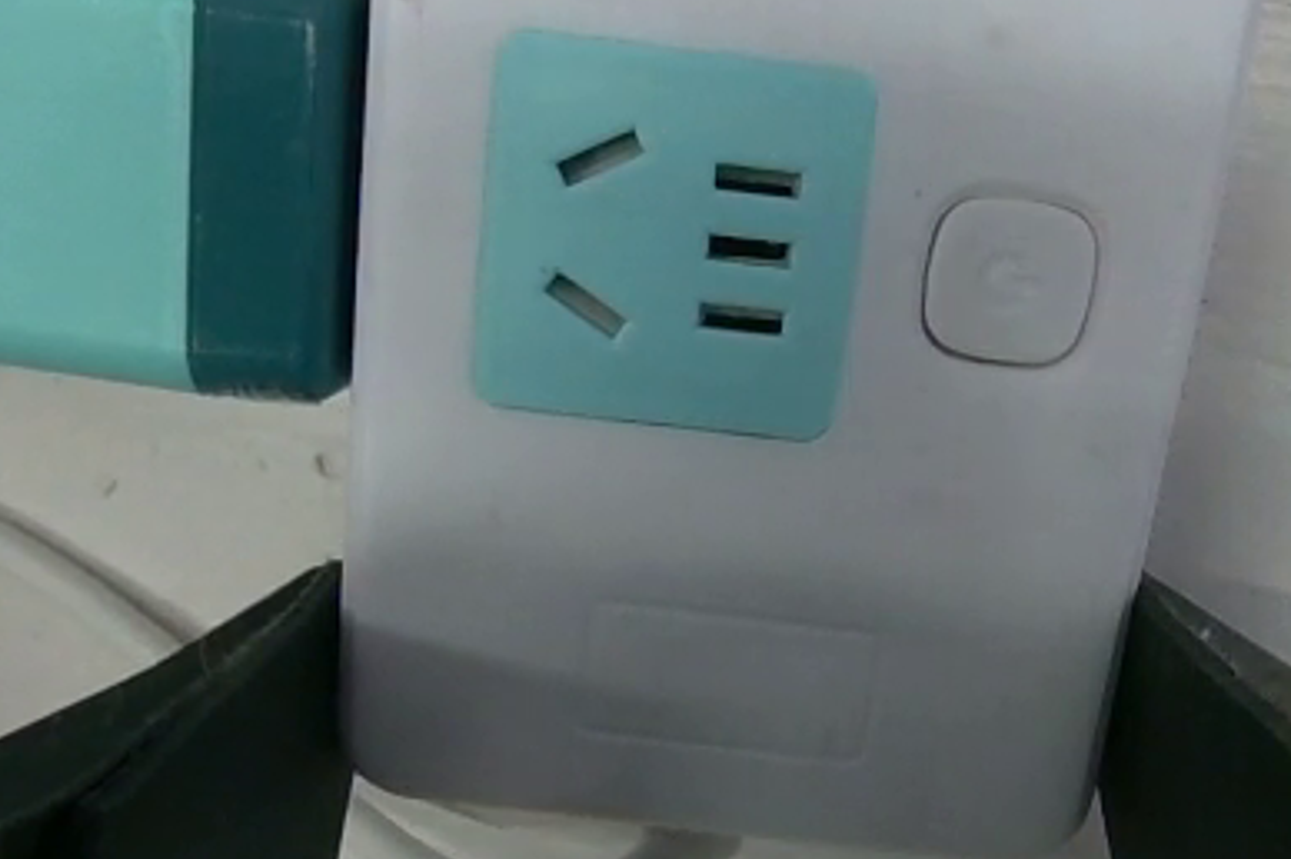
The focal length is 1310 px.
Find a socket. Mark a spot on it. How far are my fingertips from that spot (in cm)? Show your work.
Where the fingertips would meet: pixel (729, 605), depth ≈ 14.9 cm
Socket: pixel (783, 128), depth ≈ 10.9 cm
Forward = object depth - fingertip depth = 10.9 - 14.9 = -4.0 cm
Right of the fingertips ≈ 0.5 cm
Down from the fingertips ≈ -4.4 cm
Straight-line distance = sqrt(forward^2 + right^2 + down^2) = sqrt((-4.0)^2 + 0.5^2 + (-4.4)^2) = 6.0 cm
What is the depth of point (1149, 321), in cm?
11.4
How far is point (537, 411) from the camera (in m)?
0.117
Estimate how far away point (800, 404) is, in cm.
11.6
